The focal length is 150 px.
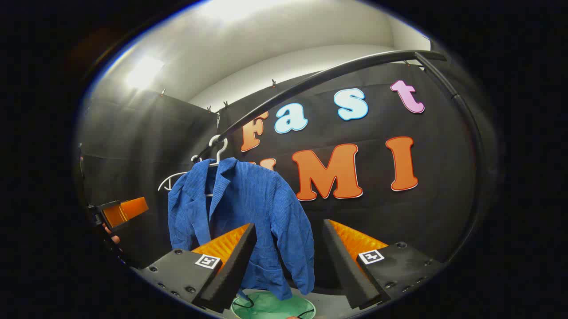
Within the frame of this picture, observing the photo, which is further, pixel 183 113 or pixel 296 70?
pixel 296 70

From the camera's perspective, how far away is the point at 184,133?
0.958m

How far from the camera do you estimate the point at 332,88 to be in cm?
76.9

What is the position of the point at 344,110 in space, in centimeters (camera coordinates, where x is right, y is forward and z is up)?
(34.5, 72.4, 34.8)

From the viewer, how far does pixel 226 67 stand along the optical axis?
1799mm

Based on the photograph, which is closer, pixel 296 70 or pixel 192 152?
pixel 192 152

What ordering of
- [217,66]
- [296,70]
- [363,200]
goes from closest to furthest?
1. [363,200]
2. [296,70]
3. [217,66]

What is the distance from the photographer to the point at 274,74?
5.027 ft

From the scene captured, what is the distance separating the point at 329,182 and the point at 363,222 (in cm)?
32.3

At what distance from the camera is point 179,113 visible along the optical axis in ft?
3.025

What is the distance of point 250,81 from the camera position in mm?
1721

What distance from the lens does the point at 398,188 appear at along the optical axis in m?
0.544

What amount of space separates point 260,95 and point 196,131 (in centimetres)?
67.1

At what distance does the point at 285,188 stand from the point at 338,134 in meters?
0.525

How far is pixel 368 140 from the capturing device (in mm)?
649

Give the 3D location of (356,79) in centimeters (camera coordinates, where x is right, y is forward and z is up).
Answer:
(46.1, 68.9, 61.5)

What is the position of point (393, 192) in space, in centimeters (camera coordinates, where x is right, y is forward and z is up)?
(55.3, 55.7, -17.6)

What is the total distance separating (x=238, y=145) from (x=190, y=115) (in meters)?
0.608

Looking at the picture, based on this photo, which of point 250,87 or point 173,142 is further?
point 250,87

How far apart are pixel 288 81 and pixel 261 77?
97.0cm

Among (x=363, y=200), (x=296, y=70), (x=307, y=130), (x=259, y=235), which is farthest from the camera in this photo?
(x=296, y=70)

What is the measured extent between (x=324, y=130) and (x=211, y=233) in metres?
0.772

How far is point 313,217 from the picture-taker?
2.473 ft
